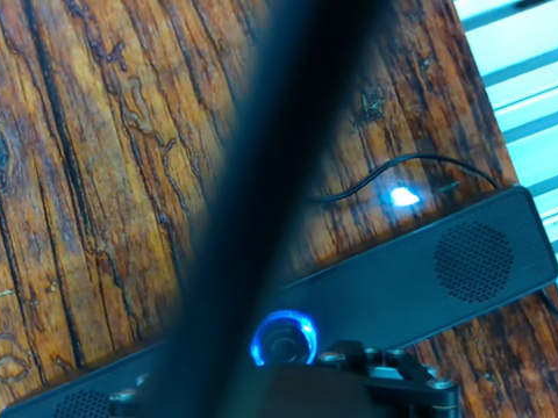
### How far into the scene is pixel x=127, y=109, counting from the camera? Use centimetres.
34.8 centimetres

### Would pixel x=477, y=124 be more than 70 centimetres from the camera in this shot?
no

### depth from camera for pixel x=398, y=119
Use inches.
13.7 inches

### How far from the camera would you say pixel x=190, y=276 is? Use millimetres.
344 millimetres

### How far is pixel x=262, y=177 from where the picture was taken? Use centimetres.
34.6 centimetres

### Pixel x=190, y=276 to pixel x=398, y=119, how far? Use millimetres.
172 millimetres

